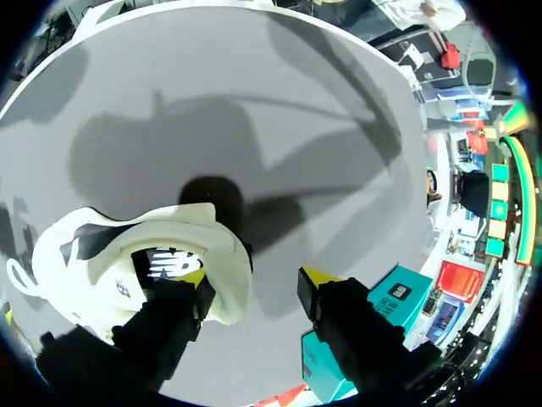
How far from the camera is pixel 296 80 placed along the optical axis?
0.708 feet

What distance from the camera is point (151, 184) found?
0.547ft

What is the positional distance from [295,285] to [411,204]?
431mm

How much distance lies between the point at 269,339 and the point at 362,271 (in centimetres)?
23.5

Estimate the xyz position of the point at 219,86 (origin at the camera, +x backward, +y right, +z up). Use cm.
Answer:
(-17.9, -5.3, 13.9)

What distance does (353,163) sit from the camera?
0.27 m

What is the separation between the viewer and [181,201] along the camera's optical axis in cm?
18.2

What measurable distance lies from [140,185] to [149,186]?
0.01m

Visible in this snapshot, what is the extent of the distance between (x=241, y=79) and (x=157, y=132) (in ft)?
0.40

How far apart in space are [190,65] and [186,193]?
160mm

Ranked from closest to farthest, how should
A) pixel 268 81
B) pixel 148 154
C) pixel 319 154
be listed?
pixel 148 154 → pixel 268 81 → pixel 319 154

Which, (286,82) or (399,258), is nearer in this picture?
(286,82)

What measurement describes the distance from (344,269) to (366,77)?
16.19 inches

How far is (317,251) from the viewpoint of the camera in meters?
0.26

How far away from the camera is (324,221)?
0.26m

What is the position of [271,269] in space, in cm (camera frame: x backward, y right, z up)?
(-23.6, 1.1, -9.3)

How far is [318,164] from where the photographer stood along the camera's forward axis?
244 millimetres

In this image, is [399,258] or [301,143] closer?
[301,143]

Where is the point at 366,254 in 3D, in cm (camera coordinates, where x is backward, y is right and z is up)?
(-32.2, 21.6, -11.2)

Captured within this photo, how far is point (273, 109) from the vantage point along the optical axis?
0.21 meters

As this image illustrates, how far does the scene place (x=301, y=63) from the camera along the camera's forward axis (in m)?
0.22

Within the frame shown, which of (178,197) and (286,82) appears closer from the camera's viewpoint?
(178,197)

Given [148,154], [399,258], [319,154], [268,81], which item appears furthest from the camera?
[399,258]
